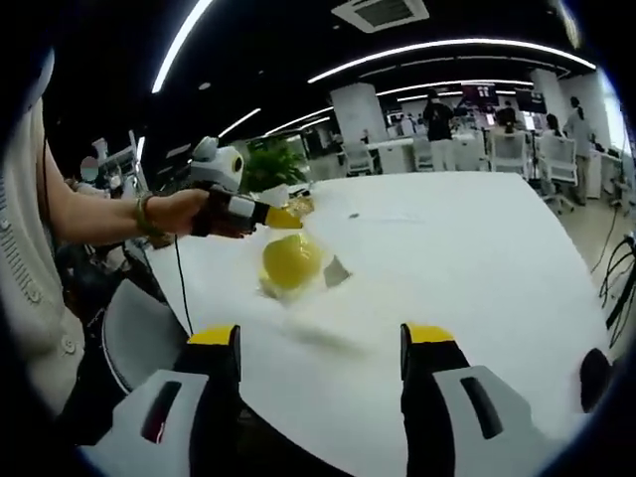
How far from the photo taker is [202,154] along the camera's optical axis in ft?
0.822

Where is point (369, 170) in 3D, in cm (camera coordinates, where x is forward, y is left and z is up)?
(338.4, -84.4, 111.0)

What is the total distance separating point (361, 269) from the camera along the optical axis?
17.22 inches

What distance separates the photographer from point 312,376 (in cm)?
24.3

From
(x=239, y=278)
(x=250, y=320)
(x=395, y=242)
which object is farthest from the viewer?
(x=239, y=278)

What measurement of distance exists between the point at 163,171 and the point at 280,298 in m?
6.083

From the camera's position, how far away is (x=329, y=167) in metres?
4.922

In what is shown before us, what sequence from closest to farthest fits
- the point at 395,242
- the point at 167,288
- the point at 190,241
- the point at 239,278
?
the point at 395,242, the point at 239,278, the point at 167,288, the point at 190,241

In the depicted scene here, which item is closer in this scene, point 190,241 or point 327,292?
point 327,292

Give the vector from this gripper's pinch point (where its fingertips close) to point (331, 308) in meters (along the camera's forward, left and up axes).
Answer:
(0.232, -0.010, -0.075)

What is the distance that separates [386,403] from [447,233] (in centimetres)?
42.2

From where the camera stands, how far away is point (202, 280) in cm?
59.1

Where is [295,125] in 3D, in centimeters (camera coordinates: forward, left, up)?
(495.8, 62.6, 288.9)

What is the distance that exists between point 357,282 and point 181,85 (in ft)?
14.461

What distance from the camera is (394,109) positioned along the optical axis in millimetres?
4550

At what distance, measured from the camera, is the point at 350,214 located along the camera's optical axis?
74.9 centimetres

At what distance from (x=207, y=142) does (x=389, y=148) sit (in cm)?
325.3

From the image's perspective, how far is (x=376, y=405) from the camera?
0.179m

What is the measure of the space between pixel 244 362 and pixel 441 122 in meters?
3.014

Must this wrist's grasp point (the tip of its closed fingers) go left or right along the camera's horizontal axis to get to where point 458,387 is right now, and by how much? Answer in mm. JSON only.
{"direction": "right", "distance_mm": 35}

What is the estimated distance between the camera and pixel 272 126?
4939 mm

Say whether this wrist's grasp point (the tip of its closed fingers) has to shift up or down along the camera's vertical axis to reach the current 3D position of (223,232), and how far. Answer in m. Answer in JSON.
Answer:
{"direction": "up", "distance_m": 0.061}

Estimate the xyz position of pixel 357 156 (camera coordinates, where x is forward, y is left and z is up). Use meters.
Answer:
(3.423, -0.654, 1.373)

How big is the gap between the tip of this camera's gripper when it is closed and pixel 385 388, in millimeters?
165

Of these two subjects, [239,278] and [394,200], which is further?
[394,200]

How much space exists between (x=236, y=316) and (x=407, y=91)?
19.783 feet

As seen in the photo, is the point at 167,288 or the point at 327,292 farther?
the point at 167,288
